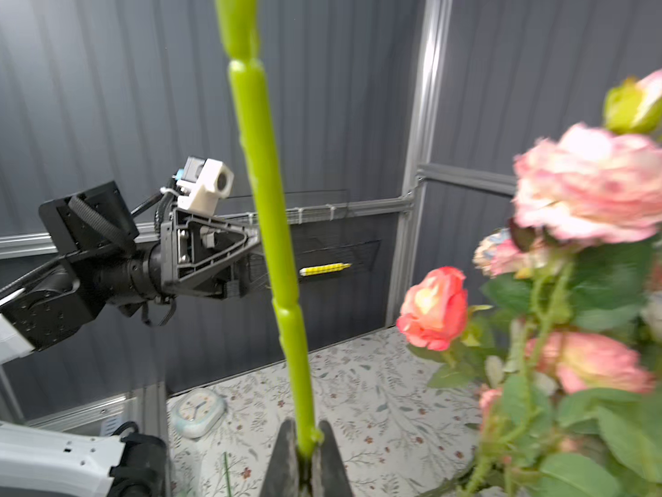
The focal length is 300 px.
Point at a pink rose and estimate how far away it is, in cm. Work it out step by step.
Pixel: (602, 185)
Edge pixels: (598, 240), (606, 130)
Size in the image = sqrt((606 - 598)**2 + (240 - 130)**2) = 110 px
Actual size ~ 5.2 cm
Depth = focal length * actual size / size in the image = 300 * 5.2 / 110 = 14.2 cm
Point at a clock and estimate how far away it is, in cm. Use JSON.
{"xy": [198, 410], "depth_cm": 65.5}
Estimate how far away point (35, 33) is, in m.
0.47
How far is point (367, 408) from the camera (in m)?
0.69
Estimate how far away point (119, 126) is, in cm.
55.8
